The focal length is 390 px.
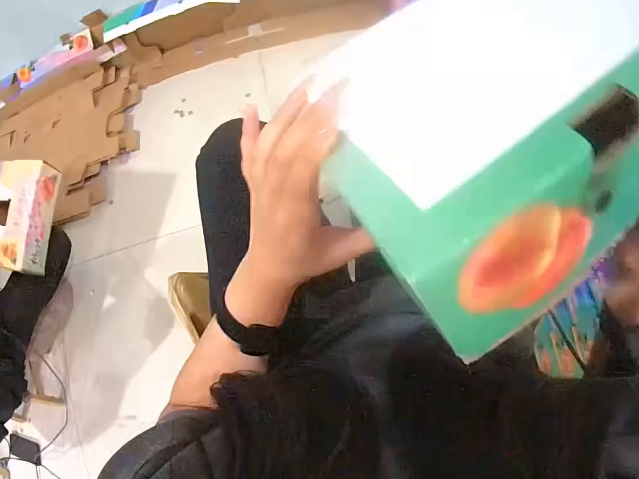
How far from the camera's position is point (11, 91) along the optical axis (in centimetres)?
117.9

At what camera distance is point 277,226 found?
25.9 cm

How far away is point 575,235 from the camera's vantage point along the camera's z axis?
0.506 ft

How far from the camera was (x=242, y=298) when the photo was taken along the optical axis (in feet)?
1.022

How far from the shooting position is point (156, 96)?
1.262 m

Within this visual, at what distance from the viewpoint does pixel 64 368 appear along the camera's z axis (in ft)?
3.010

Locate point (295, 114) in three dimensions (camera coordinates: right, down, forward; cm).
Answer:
(-1.5, -7.4, 22.6)

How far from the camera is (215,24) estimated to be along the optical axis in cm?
127.3

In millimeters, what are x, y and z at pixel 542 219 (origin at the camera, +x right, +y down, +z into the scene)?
(88, -8, 137)

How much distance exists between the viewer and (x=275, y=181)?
0.235m

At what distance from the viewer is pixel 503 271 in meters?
0.147
